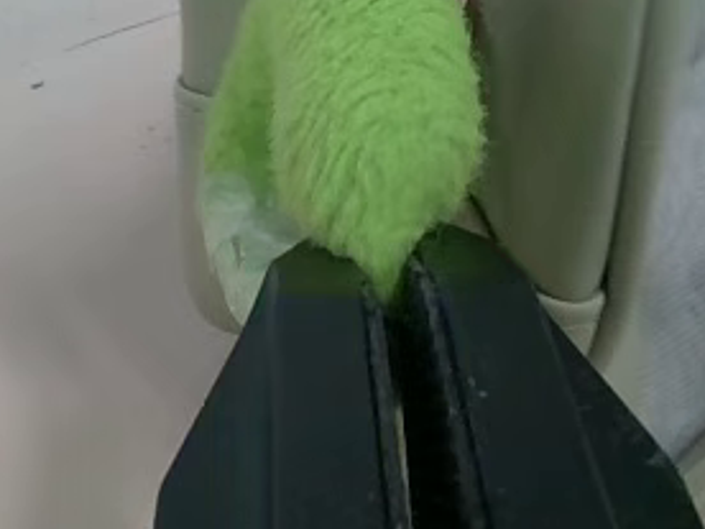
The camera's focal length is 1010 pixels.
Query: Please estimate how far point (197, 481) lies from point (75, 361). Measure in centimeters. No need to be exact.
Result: 15 centimeters
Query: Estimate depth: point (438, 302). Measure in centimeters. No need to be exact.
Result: 8 centimeters
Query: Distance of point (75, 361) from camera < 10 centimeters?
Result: No
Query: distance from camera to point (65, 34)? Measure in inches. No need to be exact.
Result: 12 inches
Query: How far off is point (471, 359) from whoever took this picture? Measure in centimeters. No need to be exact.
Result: 7 centimeters
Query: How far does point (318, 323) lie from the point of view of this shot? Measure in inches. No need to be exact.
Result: 3 inches
